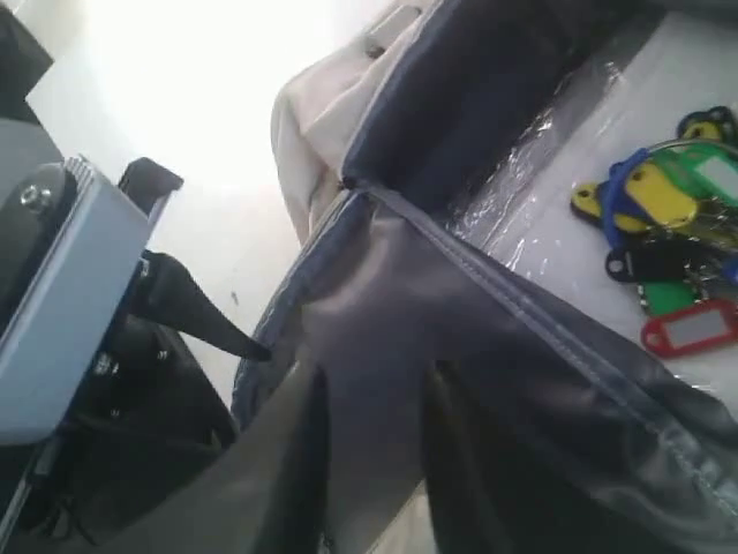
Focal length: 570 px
Q: The key tags at (675, 237) is how far from the camera, in metres? Tell me briefly.
A: That's 0.321m.
Q: In three-dimensional space, how far apart are pixel (414, 91) and the key tags at (675, 237), in metres? Tell me briefly.
A: 0.175m
Q: Checking: how far is pixel (414, 91) from my camera right now, in metres? Tell me briefly.
A: Somewhere near 0.362m.
Q: Camera-to-pixel (718, 104) range, in metres? Tell me briefly.
A: Depth: 0.346m.
Q: Find the distance between pixel (494, 140) and the camera. (Unit: metres) Tell me briefly.
A: I'd estimate 0.404m.
Q: Give me the depth of pixel (261, 261). (Unit: metres) Tell me briefly.
A: About 0.548m from the camera.
